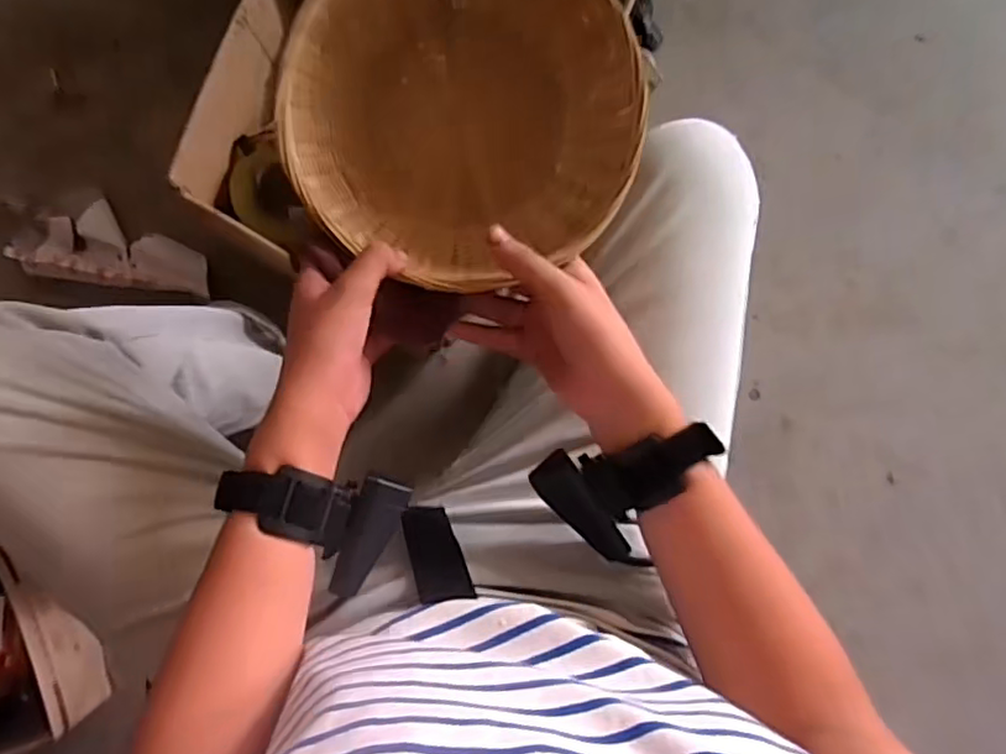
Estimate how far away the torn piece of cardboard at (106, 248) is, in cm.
94.3
